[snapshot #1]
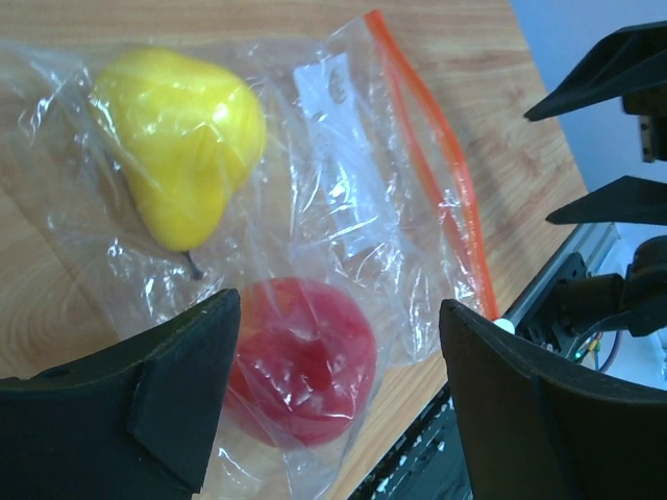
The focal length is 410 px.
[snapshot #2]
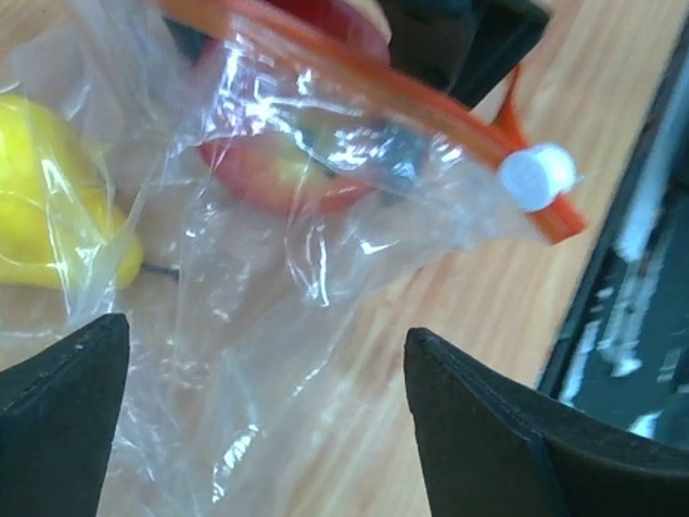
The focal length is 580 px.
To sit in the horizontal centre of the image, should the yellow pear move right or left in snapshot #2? Right
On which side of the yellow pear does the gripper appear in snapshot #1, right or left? Right
